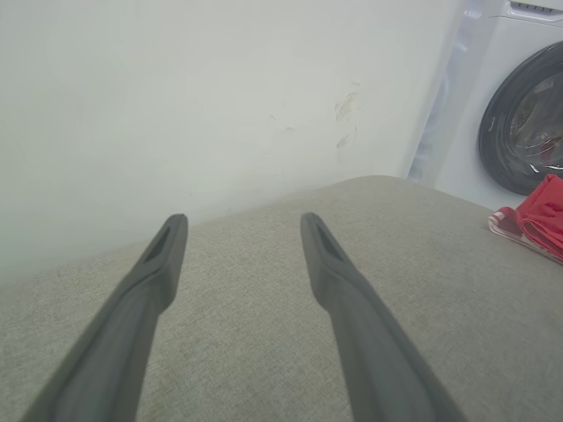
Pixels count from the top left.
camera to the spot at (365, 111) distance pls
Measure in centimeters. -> ~77.7 centimeters
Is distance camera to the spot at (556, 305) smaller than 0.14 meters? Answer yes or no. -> No
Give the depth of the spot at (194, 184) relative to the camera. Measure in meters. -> ~0.505 meters
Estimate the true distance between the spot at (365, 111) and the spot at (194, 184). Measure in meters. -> ~0.514 meters
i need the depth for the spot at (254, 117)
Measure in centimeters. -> ~53.9 centimeters
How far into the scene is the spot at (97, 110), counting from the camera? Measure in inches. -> ~13.8 inches
